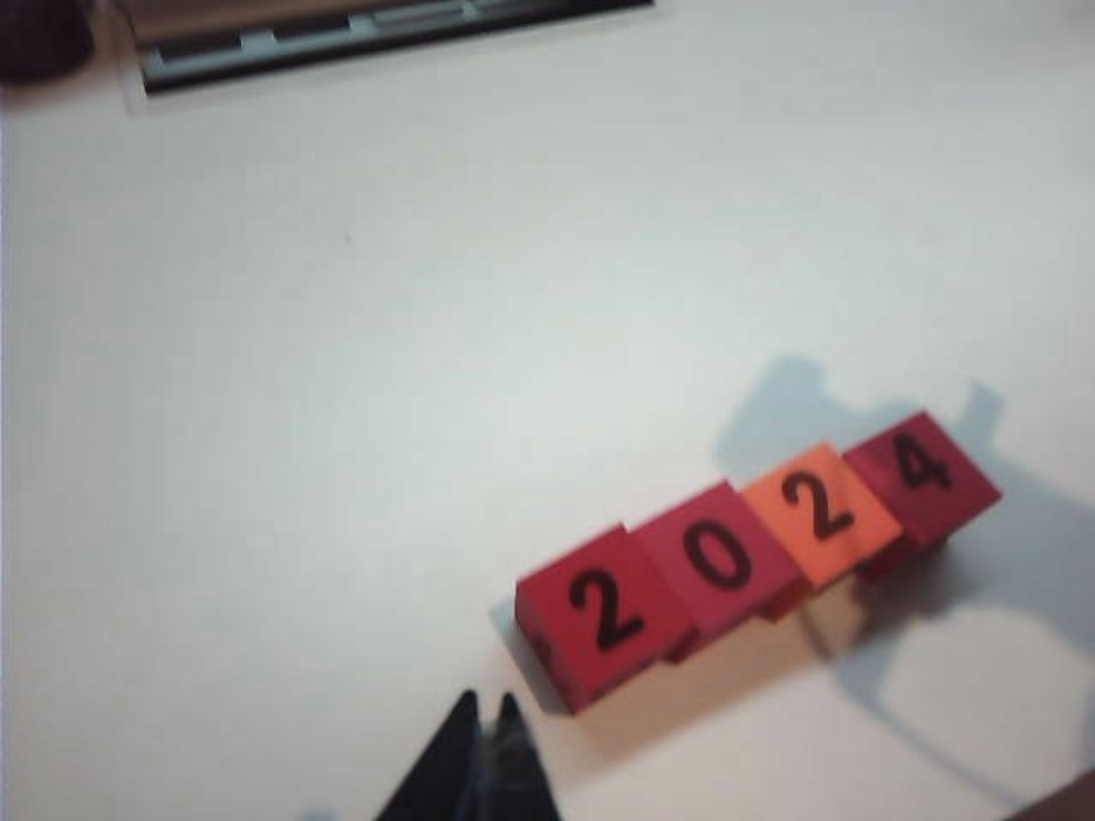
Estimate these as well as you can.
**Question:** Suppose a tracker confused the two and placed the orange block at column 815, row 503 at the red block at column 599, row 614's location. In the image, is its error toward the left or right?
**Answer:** Left.

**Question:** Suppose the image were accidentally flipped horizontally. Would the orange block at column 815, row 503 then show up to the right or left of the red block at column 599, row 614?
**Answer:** Left.

